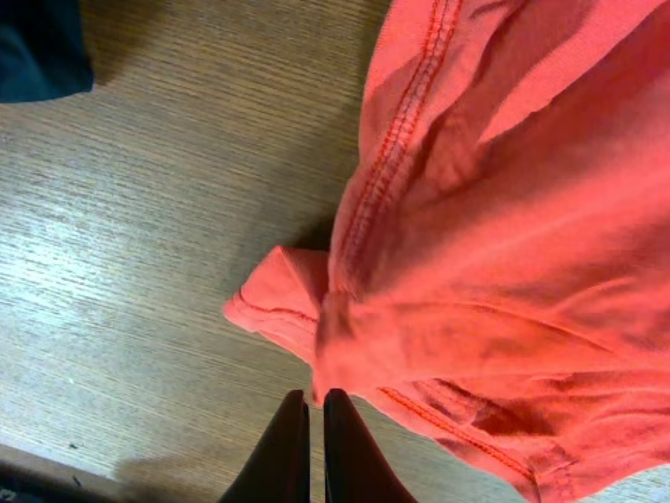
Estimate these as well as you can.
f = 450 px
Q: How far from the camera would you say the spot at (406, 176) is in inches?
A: around 6.3 inches
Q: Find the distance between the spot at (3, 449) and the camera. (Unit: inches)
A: around 10.1 inches
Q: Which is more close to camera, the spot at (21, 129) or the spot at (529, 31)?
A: the spot at (529, 31)
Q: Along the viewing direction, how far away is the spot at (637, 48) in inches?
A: around 5.4 inches
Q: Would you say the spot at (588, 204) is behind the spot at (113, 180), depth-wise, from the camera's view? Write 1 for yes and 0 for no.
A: 0
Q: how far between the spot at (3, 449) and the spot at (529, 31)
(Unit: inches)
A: around 13.2 inches
